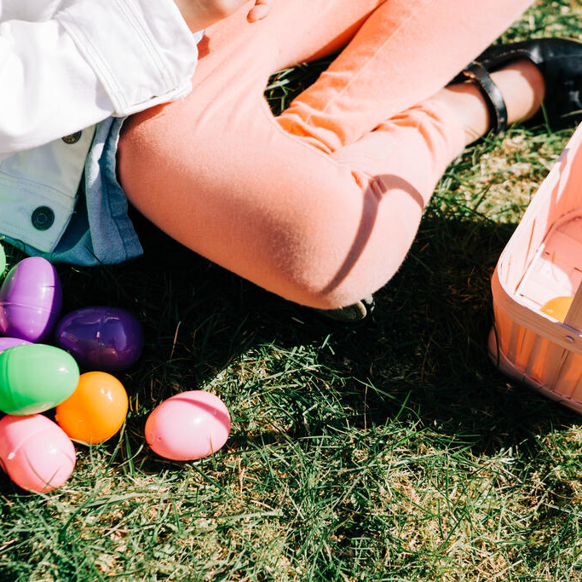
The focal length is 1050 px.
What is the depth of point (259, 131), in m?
0.68
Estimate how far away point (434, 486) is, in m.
0.72
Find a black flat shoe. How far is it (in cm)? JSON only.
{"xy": [560, 73], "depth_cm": 85.4}
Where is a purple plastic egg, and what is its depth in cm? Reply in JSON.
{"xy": [100, 337], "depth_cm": 69.6}
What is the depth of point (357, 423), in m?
0.74
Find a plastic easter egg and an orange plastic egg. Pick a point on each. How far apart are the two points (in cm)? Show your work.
Plastic easter egg: pixel (31, 378), depth ~ 63.0 cm
Orange plastic egg: pixel (93, 408), depth ~ 66.8 cm
Offset across the image ~ 3.7 cm
Depth offset = 66.8 - 63.0 = 3.8 cm
Straight-line distance = sqrt(offset across the image**2 + depth offset**2) = sqrt(3.7**2 + 3.8**2) = 5.3 cm
